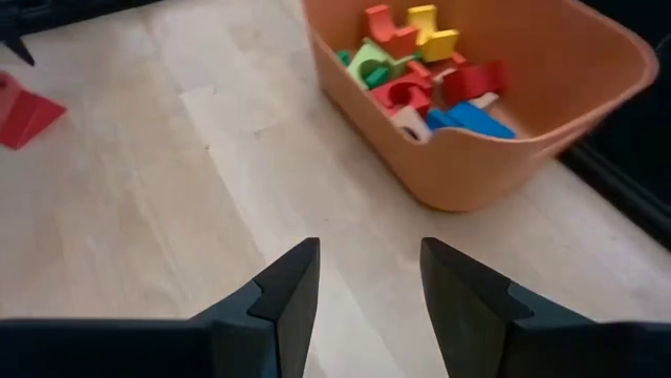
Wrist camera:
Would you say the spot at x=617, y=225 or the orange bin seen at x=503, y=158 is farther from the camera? The spot at x=617, y=225
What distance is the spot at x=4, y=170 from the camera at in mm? 325 mm
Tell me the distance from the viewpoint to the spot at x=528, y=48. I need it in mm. 323 mm
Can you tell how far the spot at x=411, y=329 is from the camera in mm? 253 mm
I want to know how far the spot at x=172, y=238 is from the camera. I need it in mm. 290 mm
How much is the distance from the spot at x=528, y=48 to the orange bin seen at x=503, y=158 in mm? 176 mm
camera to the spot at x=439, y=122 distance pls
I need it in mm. 325 mm
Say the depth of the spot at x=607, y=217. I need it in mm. 308 mm
